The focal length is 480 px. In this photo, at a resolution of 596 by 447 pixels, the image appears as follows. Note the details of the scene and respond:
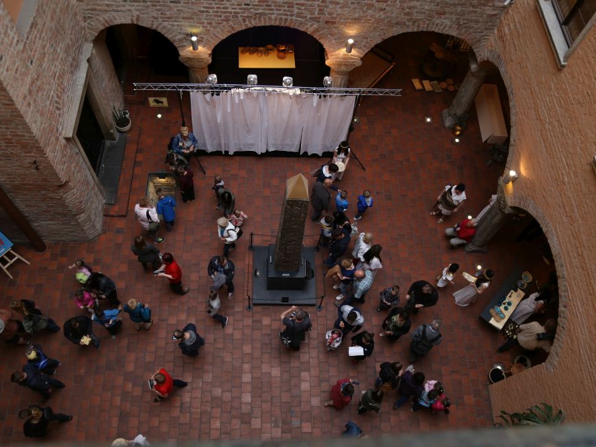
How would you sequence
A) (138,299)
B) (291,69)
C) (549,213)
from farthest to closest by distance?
(291,69), (138,299), (549,213)

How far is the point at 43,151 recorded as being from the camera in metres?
8.90

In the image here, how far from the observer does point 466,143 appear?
46.1 ft

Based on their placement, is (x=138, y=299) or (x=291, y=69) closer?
(x=138, y=299)

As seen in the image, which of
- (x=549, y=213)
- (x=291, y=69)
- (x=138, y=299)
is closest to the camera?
(x=549, y=213)

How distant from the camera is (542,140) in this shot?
958 cm

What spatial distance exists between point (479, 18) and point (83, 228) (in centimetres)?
1074

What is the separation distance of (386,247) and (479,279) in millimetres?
2413

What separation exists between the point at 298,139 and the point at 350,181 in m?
1.83

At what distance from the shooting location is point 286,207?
8.76 meters

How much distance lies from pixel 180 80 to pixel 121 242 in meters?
5.84

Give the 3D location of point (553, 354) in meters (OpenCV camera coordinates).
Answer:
(4.46, 2.28, 8.43)

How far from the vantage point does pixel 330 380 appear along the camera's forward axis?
403 inches

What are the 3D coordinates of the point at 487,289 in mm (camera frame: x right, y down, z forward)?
(4556, 1601, 11611)

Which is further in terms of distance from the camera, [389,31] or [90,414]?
[389,31]

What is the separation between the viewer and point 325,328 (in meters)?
10.9

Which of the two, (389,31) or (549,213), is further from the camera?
(389,31)

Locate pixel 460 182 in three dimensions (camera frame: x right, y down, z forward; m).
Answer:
(4.52, -1.14, 13.36)

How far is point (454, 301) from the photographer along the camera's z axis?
1144 centimetres

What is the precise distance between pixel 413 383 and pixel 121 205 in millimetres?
8124

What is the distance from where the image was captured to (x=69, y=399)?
9634 millimetres

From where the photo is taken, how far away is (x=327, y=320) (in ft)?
35.9

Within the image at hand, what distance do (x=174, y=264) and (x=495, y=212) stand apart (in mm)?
7315
